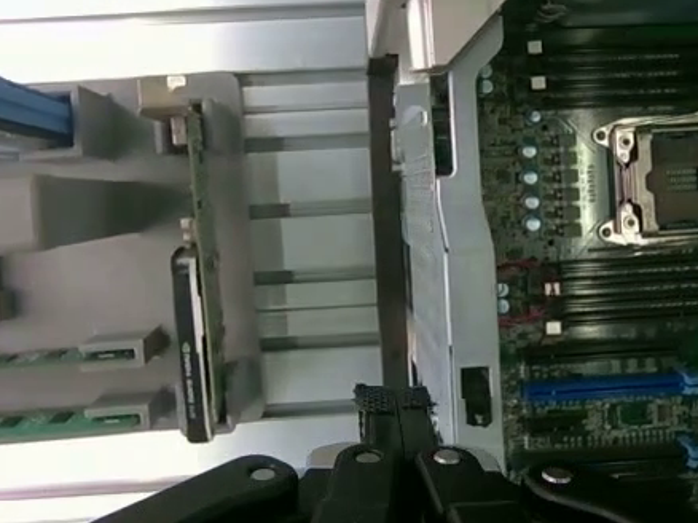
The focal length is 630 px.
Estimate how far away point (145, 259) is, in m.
0.367
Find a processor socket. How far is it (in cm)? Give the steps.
Location: (684, 168)
Opposite edges: (678, 115), (684, 241)
Apparent size = sqrt((684 - 678)^2 + (241 - 115)^2) = 126 px
Actual size ≈ 7.3 cm
Depth = focal length * actual size / apparent size = 630 * 7.3 / 126 = 36.5 cm
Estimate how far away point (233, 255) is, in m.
0.370
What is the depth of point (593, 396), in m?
0.357
